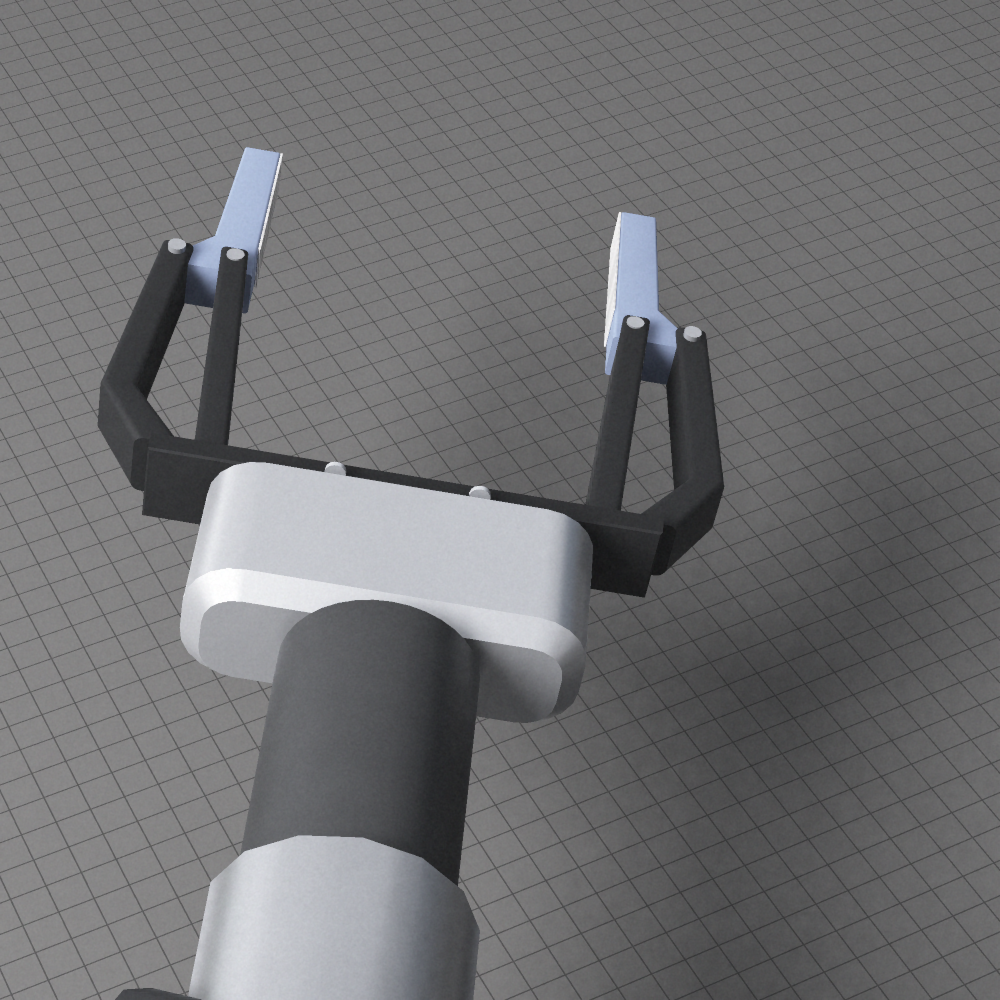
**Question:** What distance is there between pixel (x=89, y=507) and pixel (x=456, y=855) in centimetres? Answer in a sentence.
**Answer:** The estimated distance from pixel (x=456, y=855) to pixel (x=89, y=507) is 26.7 centimetres.

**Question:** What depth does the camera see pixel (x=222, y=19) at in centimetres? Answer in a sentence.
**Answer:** Measured from the camera, pixel (x=222, y=19) is 95.9 centimetres away.

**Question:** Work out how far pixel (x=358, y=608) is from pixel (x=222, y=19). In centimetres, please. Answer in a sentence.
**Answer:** The distance from pixel (x=358, y=608) to pixel (x=222, y=19) is 45.3 centimetres.

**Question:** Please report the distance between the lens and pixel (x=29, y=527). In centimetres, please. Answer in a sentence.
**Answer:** Pixel (x=29, y=527) lies at roughly 75.7 centimetres from the camera.

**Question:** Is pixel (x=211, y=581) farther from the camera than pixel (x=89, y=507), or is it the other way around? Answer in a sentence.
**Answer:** Seen from the camera, of pixel (x=211, y=581) and pixel (x=89, y=507) the further one is pixel (x=89, y=507).

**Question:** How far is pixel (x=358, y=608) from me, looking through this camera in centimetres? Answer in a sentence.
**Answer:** From the viewpoint of this photo, pixel (x=358, y=608) is 56.0 centimetres away.

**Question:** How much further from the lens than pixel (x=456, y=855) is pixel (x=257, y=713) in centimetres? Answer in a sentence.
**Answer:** Relative to the camera, pixel (x=257, y=713) is deeper than pixel (x=456, y=855) by 17.0 centimetres.

